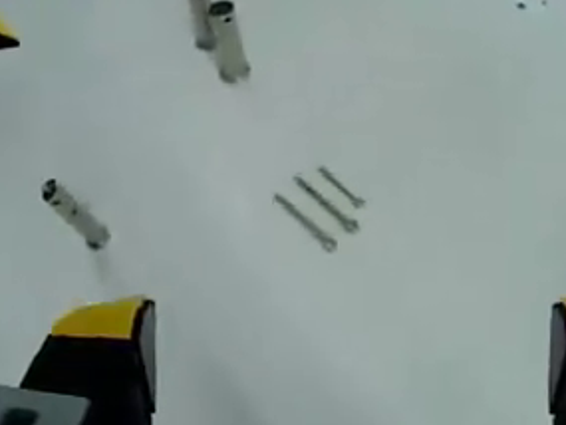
<question>Which one is more in the foreground, the spot at pixel column 44, row 296 or the spot at pixel column 404, row 78? Answer in a sentence.</question>
<answer>The spot at pixel column 44, row 296 and the spot at pixel column 404, row 78 differ in depth, and the closer of them is the spot at pixel column 44, row 296.</answer>
<question>How far does the camera sit from the spot at pixel column 457, row 296? Give it in cm. Answer in a sentence.</question>
<answer>In this image, the depth of the spot at pixel column 457, row 296 is roughly 22.4cm.</answer>
<question>Estimate the distance from the camera to the spot at pixel column 467, row 169. Give it in cm. Answer in a sentence.</question>
<answer>The distance from the camera to the spot at pixel column 467, row 169 comes out to 25.9cm.</answer>
<question>please estimate depth for the spot at pixel column 386, row 283
Give it in cm. Answer in a sentence.</question>
<answer>The spot at pixel column 386, row 283 sits 23.3cm from the camera.</answer>
